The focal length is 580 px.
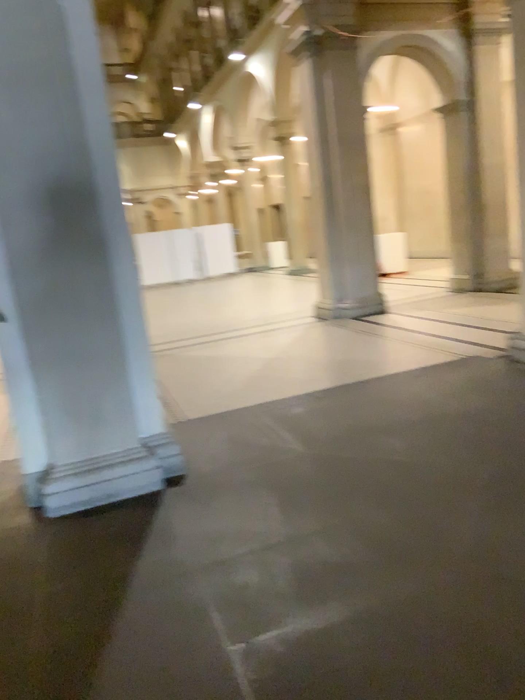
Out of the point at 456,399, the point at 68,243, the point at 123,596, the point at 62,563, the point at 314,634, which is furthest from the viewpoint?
the point at 456,399

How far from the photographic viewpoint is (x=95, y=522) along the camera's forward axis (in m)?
3.37

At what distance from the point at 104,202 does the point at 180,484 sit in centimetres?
184

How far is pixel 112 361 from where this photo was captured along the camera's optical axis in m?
3.63

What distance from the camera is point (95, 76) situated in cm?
348

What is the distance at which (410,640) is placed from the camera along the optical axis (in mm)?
2141

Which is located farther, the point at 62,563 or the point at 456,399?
the point at 456,399

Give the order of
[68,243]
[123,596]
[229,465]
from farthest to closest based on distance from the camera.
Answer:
1. [229,465]
2. [68,243]
3. [123,596]

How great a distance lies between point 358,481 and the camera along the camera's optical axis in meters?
3.47

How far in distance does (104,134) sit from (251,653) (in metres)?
2.95

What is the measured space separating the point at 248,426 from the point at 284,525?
1643mm

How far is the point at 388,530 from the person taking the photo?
2.89 m

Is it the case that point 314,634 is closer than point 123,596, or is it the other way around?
point 314,634

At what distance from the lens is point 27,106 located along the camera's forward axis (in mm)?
3244

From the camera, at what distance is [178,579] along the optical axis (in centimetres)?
270

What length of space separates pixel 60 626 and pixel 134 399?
1566mm

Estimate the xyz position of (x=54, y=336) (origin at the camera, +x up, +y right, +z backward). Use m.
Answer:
(0.04, -1.24, -3.49)

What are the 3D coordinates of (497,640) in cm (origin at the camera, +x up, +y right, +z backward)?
(-107, 85, -209)

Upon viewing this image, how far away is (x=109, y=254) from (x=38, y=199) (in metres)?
0.50

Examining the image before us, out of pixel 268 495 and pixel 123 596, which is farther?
pixel 268 495

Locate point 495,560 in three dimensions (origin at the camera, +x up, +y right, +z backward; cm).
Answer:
(-95, 102, -254)

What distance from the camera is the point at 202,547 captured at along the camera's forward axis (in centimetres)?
296

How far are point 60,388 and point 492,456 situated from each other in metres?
2.66
